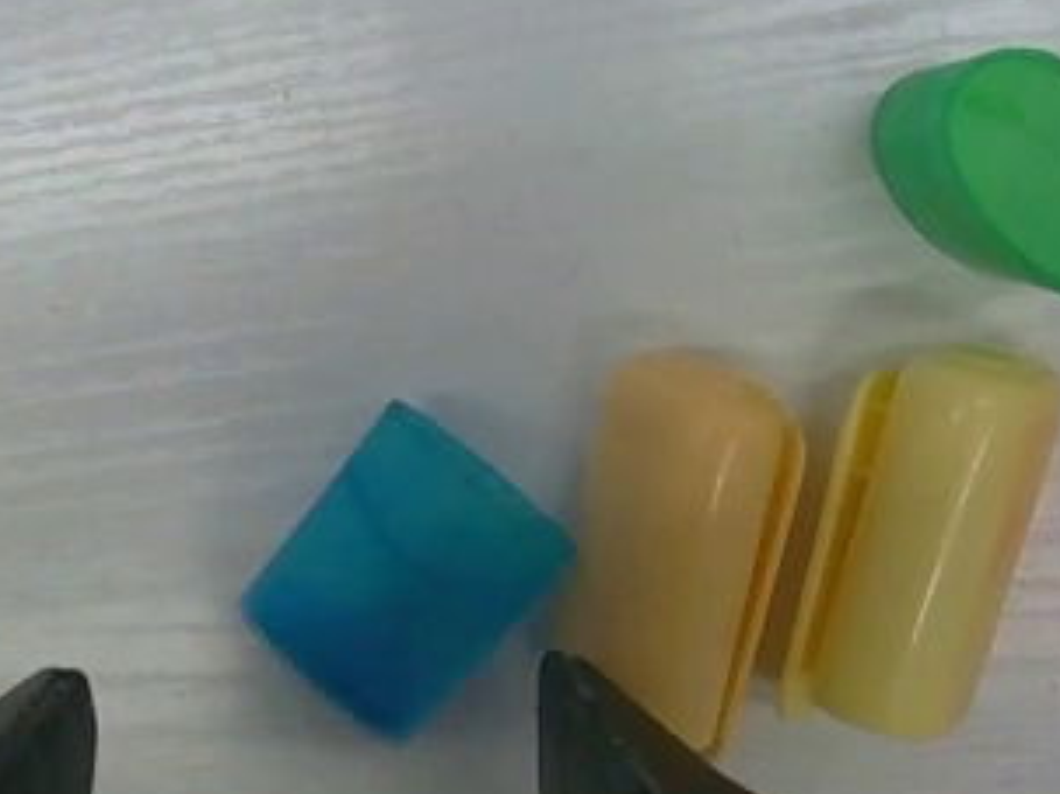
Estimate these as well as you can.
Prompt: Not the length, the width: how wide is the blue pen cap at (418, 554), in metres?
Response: 0.034 metres

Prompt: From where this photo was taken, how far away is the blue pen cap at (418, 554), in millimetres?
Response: Its depth is about 157 millimetres.

